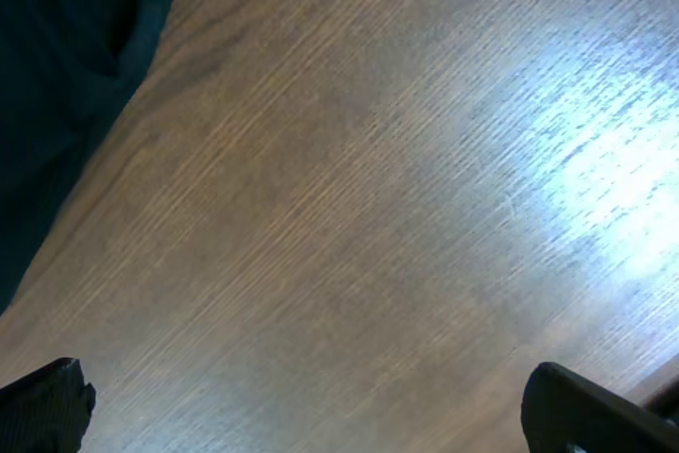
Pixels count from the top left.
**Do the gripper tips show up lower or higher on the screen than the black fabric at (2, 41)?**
In the frame, the gripper tips appear lower than the black fabric at (2, 41).

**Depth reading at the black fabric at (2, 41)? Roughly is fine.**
As far as I can tell, the black fabric at (2, 41) is 20 cm from the camera.

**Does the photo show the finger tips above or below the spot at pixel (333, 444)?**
The finger tips appear above the spot at pixel (333, 444) in the photo.

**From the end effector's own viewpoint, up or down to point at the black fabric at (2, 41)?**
To aim directly at the black fabric at (2, 41), the end effector must shift, in its own camera frame, up.

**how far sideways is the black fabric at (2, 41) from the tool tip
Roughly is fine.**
The lateral move that lines the hand up with the black fabric at (2, 41) is 13 cm to the left.

